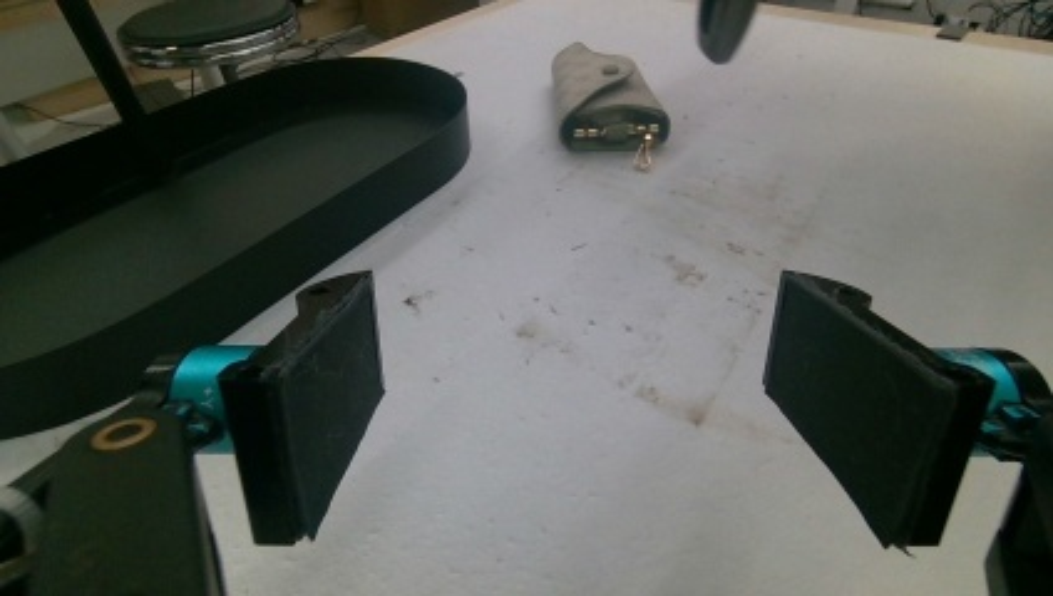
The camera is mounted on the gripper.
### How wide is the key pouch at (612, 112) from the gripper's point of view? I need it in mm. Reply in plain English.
I'd estimate 56 millimetres.

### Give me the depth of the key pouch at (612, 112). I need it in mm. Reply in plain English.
Maybe 298 millimetres.

